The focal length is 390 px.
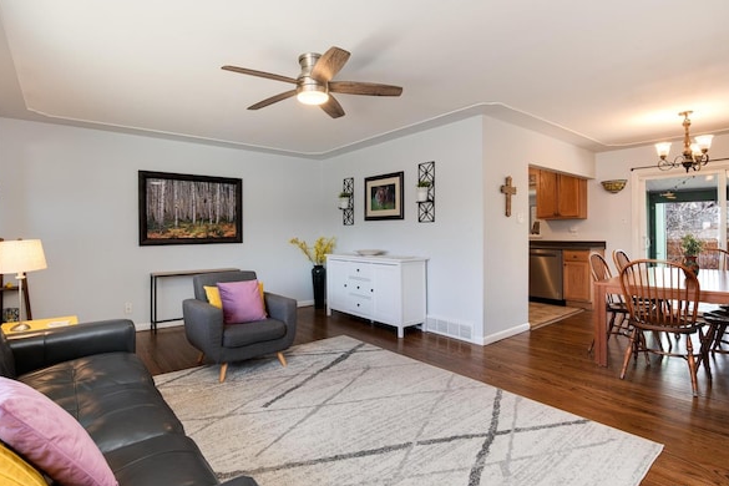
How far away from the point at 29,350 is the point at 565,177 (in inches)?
253

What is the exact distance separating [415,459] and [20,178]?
4591mm

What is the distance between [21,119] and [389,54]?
389 cm

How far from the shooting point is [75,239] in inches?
165

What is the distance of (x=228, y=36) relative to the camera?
7.69 ft

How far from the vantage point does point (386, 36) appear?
238 centimetres

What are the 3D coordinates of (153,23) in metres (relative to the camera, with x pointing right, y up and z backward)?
(-1.22, 1.27, -2.17)

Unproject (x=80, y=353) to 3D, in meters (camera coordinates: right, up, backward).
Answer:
(-1.64, -0.64, -2.19)

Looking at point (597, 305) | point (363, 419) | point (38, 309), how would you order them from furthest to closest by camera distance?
point (38, 309), point (597, 305), point (363, 419)

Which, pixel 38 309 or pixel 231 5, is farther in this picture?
pixel 38 309

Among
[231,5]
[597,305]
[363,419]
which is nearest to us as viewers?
[231,5]

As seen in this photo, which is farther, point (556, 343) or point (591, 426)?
point (556, 343)

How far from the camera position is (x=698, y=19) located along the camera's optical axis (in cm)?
227

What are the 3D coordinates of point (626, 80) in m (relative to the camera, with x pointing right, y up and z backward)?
(2.09, 1.30, -3.14)

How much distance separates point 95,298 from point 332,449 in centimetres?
366

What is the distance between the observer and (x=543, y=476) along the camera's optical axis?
1.87m

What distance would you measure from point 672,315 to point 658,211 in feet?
11.5

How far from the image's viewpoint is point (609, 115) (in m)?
4.04

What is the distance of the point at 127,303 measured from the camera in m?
4.50

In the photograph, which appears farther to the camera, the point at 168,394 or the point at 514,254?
the point at 514,254

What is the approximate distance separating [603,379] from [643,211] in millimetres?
3675

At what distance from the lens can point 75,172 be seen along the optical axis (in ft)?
13.7

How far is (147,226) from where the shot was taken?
459cm
